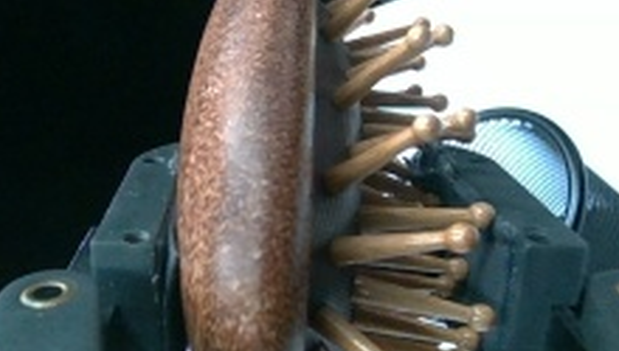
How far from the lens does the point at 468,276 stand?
0.295ft

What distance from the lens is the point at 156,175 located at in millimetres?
97

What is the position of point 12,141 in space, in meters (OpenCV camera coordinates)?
(-0.612, -0.069, 1.208)

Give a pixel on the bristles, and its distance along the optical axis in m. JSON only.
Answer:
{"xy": [392, 240], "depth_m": 0.085}

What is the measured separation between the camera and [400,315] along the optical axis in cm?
9.0

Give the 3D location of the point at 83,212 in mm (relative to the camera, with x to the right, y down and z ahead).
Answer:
(-502, 81, 1318)

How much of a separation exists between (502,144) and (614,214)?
0.048 m

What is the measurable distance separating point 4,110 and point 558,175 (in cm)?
121.2

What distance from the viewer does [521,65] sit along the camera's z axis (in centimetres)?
39.3

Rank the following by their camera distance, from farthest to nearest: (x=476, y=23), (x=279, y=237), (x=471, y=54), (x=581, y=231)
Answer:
(x=476, y=23) > (x=471, y=54) > (x=581, y=231) > (x=279, y=237)

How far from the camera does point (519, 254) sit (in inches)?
3.09

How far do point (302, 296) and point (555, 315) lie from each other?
0.032m

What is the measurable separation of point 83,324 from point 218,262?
1.6 centimetres

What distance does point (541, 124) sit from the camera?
23.3 centimetres

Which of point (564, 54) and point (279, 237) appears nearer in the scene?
point (279, 237)

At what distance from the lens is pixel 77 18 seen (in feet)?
4.259

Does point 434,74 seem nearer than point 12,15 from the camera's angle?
Yes

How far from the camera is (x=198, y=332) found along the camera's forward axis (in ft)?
0.231
